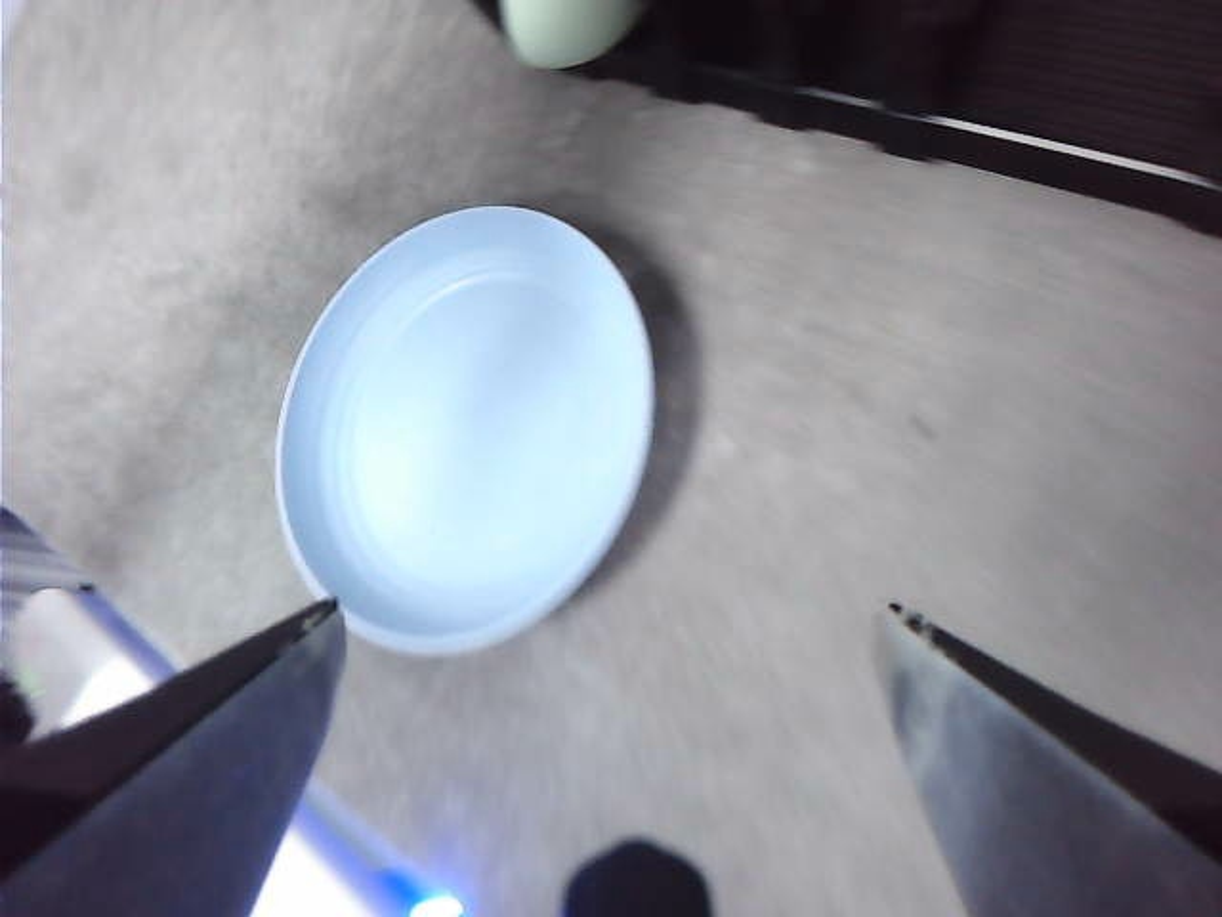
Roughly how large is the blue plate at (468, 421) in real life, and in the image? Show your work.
True size ≈ 20.0 cm
Edges: (397, 651), (533, 211)
Size in the image = sqrt((533 - 397)^2 + (651 - 211)^2) = 461 px
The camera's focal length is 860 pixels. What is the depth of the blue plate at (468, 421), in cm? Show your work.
Depth = focal length * true size / size in the image = 860 * 20.0 / 461 = 37.3 cm
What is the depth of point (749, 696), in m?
0.321
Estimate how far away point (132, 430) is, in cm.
50.6
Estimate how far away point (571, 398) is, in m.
0.378
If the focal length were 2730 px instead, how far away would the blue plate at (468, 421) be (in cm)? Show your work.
Depth = focal length * true size / size in the image = 2730 * 20.0 / 461 = 118.4 cm
